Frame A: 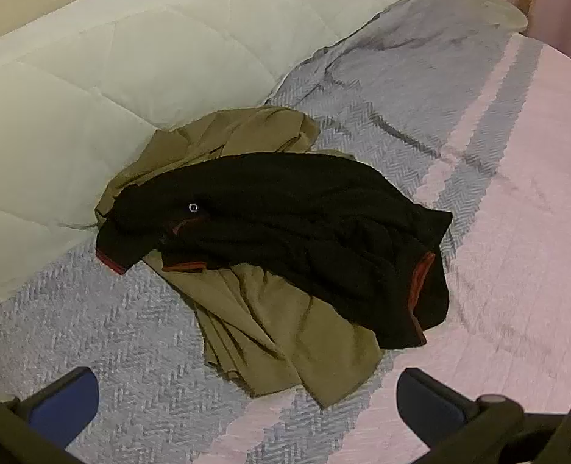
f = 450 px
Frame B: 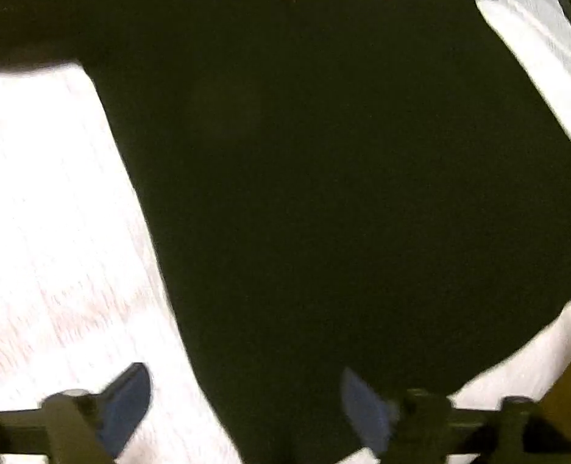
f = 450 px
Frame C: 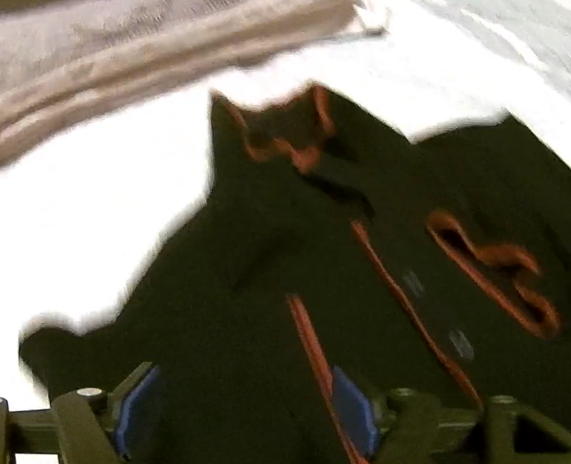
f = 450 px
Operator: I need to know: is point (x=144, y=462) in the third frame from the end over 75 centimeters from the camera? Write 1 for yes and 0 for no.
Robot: 0
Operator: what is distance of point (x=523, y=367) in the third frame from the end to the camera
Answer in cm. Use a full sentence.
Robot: Looking through the camera, point (x=523, y=367) in the third frame from the end is about 44.7 centimeters away.
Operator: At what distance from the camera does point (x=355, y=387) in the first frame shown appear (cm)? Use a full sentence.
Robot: The depth of point (x=355, y=387) in the first frame shown is 44.0 centimeters.
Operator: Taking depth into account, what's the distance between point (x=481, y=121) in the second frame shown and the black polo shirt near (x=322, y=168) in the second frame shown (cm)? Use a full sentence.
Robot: Point (x=481, y=121) in the second frame shown and the black polo shirt near (x=322, y=168) in the second frame shown sit about 21.5 centimeters from each other.
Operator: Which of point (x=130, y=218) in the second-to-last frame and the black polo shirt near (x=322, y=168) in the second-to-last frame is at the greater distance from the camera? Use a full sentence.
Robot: Of point (x=130, y=218) in the second-to-last frame and the black polo shirt near (x=322, y=168) in the second-to-last frame, the one farther from the camera is the black polo shirt near (x=322, y=168) in the second-to-last frame.
